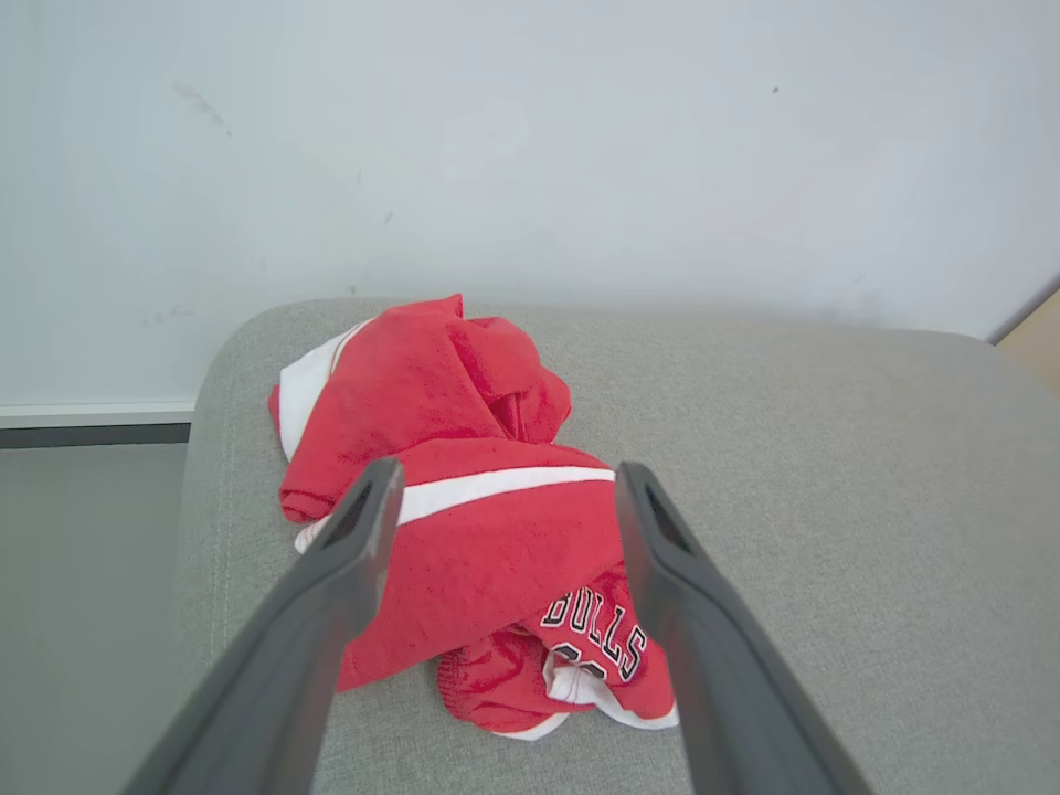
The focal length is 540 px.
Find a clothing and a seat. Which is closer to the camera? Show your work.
Clothing: at (472, 529), depth ≈ 21.4 cm
Seat: at (859, 496), depth ≈ 43.3 cm
Comparison: 21.4 < 43.3
Closer to the camera: clothing
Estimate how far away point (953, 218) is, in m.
0.677
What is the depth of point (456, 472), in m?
0.230
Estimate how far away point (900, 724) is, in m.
0.303
